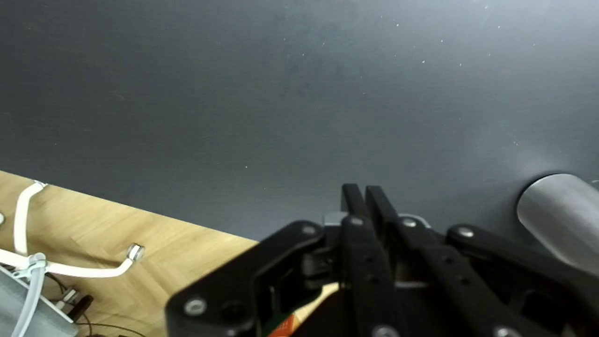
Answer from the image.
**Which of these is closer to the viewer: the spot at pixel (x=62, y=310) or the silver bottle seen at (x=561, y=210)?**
The silver bottle seen at (x=561, y=210) is the nearer one.

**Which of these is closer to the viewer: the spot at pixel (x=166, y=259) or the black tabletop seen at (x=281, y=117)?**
The black tabletop seen at (x=281, y=117) is the nearer one.

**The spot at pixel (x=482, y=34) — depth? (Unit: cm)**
Roughly 41.5 cm.

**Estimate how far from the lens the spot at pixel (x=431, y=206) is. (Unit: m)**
I'd estimate 0.515 m.

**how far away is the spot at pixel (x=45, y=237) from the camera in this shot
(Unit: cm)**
It's about 159.1 cm away.

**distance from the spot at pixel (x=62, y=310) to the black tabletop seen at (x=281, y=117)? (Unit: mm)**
The distance is about 1776 mm.

